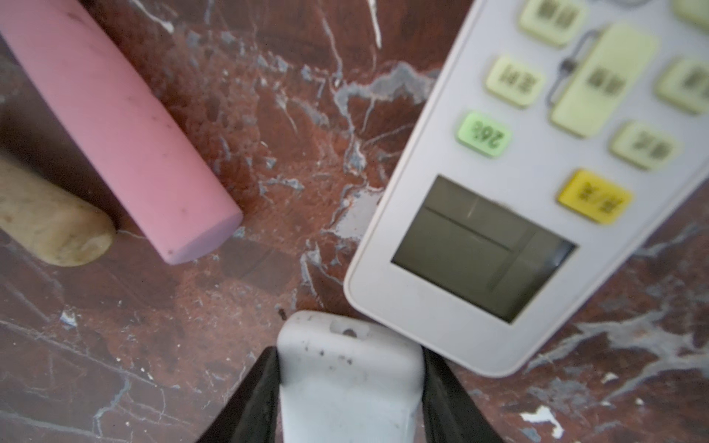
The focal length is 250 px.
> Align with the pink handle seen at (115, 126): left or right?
Left
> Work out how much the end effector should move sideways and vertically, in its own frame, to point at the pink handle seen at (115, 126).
Left: 6.3 cm / up: 7.9 cm
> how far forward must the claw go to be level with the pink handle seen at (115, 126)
0.9 cm
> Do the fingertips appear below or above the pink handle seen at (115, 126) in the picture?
Below
